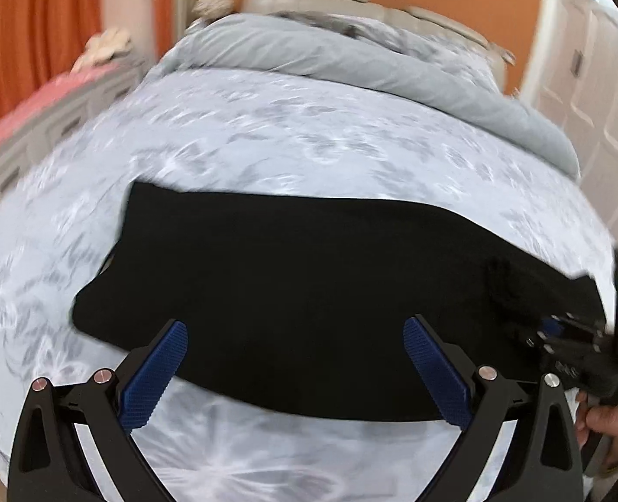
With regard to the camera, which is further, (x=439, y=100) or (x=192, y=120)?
(x=439, y=100)

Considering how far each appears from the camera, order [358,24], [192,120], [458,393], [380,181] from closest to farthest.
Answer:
[458,393]
[380,181]
[192,120]
[358,24]

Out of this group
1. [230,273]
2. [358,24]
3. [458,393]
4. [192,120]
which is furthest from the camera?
[358,24]

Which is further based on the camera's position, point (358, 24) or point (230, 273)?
point (358, 24)

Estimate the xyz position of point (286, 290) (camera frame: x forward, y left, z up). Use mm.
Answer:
(216, 19, -32)

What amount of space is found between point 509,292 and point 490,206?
20.5 centimetres

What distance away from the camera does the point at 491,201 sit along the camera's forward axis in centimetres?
39.4

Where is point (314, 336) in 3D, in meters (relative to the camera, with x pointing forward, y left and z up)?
(0.195, -0.005, -0.064)

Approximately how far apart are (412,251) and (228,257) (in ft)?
0.592

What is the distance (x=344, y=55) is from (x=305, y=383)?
0.933 m

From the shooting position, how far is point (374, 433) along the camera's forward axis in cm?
16.0

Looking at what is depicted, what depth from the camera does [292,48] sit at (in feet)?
2.338

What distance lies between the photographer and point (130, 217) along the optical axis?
0.728 ft

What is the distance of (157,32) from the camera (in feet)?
3.611

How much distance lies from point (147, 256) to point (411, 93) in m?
0.888

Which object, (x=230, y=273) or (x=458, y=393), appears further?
(x=230, y=273)

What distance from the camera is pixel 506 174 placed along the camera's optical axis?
0.500m

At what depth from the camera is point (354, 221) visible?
273mm

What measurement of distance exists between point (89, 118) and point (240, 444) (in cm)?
176.2

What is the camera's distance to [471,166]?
474 mm

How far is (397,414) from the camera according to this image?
0.163m

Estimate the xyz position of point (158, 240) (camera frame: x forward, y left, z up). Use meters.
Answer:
(0.216, 0.136, 0.008)

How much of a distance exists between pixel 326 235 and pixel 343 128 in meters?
0.315
